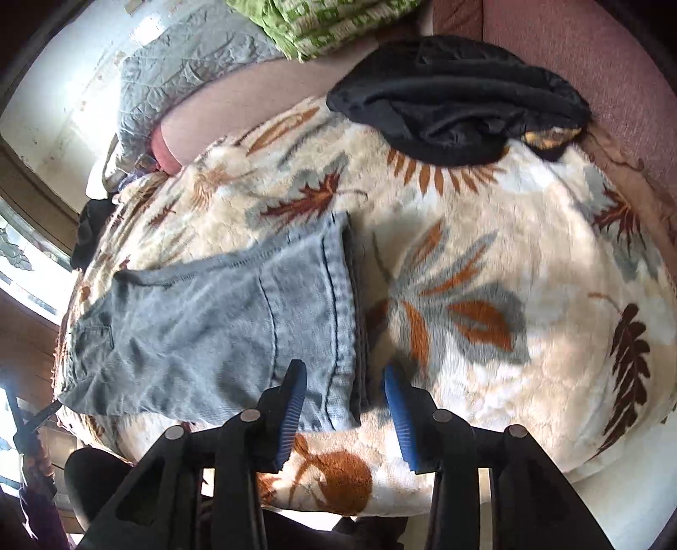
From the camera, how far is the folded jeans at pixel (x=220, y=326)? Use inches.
About 8.7 in.

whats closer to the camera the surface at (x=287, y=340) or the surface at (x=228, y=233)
The surface at (x=287, y=340).

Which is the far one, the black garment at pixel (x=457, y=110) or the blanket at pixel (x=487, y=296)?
The black garment.

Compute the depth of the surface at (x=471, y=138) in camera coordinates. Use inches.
About 8.4 in.

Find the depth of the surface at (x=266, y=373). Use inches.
About 7.2 in.

